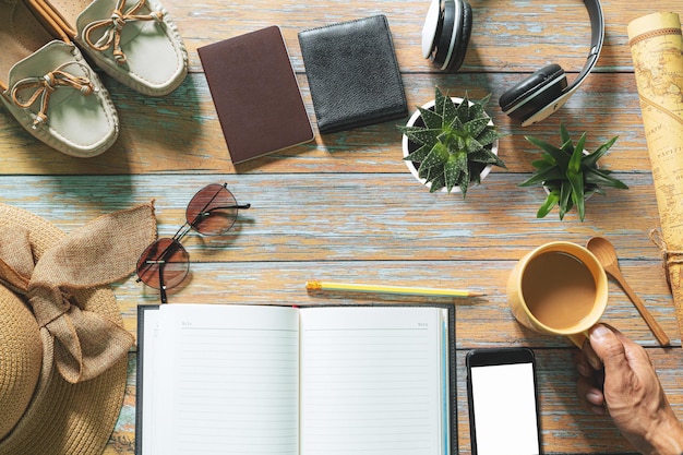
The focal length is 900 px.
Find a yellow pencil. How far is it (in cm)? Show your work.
Pixel: (388, 288)
Edges: (306, 284), (482, 295)
Size in pixels = √((482 - 306)² + (295 - 284)²) = 176 px
True size ≈ 18.8 cm
Distance = focal length × true size / size in pixels = 900 × 18.8 / 176 = 96.1 cm
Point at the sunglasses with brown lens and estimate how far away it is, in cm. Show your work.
Pixel: (170, 250)
Edges: (145, 284), (229, 191)
Size in pixels = √((229 - 145)² + (284 - 191)²) = 125 px
True size ≈ 13.4 cm
Distance = focal length × true size / size in pixels = 900 × 13.4 / 125 = 96.5 cm
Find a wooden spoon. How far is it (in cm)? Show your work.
Pixel: (615, 273)
Edges: (592, 237), (667, 345)
Size in pixels = √((667 - 592)² + (345 - 237)²) = 131 px
True size ≈ 14.0 cm
Distance = focal length × true size / size in pixels = 900 × 14.0 / 131 = 96.2 cm
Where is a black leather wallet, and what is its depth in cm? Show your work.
Pixel: (352, 74)
Edges: (338, 23), (367, 124)
Size in pixels = √((367 - 338)² + (124 - 23)²) = 105 px
True size ≈ 11.3 cm
Distance = focal length × true size / size in pixels = 900 × 11.3 / 105 = 96.9 cm
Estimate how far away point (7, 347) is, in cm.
84.5
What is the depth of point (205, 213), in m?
0.957
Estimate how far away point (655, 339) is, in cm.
96.1
